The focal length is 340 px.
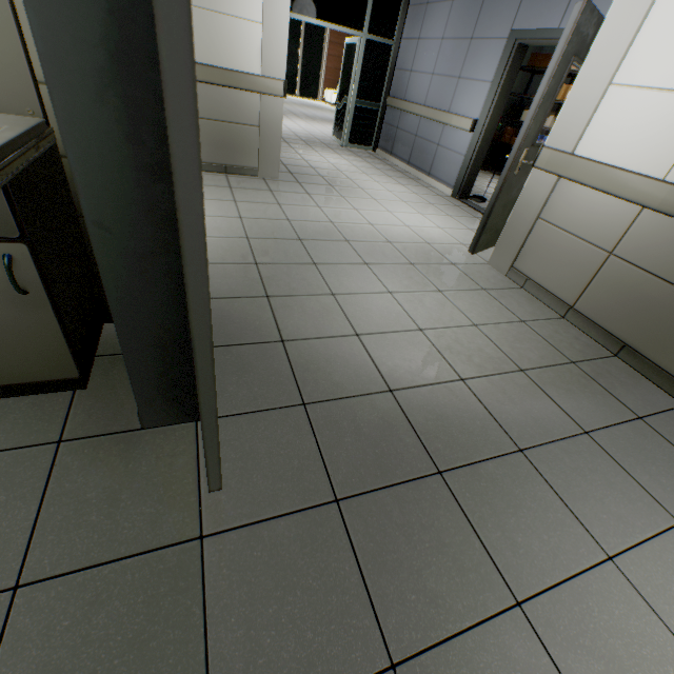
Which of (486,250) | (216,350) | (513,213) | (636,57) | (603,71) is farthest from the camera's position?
(486,250)

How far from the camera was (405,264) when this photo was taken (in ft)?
10.7

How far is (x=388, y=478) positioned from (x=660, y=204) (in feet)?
8.44

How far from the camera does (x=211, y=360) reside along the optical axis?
2.90 ft

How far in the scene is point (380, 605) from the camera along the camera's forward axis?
3.60 ft

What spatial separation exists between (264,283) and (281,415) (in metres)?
1.23

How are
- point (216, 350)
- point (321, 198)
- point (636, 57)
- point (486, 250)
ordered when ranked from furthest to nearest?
point (321, 198) > point (486, 250) > point (636, 57) > point (216, 350)

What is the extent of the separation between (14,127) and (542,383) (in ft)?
9.21

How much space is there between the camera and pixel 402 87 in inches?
274

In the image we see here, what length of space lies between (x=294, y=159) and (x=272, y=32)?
7.27 feet

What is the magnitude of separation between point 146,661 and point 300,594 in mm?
434

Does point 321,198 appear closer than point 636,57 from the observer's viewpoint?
No

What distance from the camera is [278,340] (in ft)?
6.71

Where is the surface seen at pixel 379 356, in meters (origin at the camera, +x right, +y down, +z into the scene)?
(0.26, 0.12, 2.09)

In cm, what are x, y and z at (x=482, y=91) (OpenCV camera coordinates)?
(221, -373, 511)

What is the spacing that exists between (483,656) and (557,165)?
3359 millimetres

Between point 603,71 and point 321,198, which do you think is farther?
point 321,198

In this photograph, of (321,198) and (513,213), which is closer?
(513,213)

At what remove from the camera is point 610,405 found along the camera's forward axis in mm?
2109

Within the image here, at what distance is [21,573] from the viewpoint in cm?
100

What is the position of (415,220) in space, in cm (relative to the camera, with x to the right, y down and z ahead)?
(103, -153, 443)

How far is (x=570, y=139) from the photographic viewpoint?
2.77 metres

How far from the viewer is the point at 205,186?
4.03m
